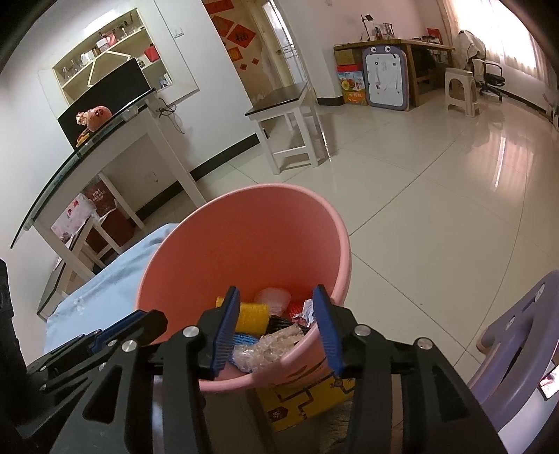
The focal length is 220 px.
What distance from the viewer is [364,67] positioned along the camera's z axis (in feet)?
5.148

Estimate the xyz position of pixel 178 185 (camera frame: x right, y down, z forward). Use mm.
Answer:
(-890, -460, 1741)

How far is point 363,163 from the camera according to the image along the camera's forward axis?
1.132m

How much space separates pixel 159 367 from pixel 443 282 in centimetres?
75.0

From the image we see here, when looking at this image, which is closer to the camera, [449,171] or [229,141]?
[449,171]

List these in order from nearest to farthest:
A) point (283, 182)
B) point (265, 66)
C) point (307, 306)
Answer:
1. point (307, 306)
2. point (283, 182)
3. point (265, 66)

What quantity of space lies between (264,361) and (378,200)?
87.1 cm

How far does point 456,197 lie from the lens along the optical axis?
2.366ft

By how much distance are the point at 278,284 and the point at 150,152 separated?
177.2 centimetres

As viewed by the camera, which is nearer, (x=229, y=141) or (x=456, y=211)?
(x=456, y=211)

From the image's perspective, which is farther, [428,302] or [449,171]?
[449,171]

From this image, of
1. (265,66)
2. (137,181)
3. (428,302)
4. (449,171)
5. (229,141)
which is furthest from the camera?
(265,66)

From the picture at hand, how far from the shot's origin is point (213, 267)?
0.284 metres

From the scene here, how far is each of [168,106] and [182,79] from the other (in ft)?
0.860

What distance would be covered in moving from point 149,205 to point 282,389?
6.246ft

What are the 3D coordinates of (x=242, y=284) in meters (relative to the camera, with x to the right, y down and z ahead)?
(-0.055, 0.075, 0.326)

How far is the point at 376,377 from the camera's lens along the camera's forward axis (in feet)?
0.169

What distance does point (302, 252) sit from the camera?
0.273 metres

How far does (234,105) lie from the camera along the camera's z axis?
5.444ft

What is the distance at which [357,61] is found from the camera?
5.207ft

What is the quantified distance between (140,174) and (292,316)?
1835mm

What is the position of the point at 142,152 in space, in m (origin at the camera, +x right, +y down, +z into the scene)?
(-1.150, -0.712, 1.462)

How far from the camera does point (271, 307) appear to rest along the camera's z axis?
1.119ft
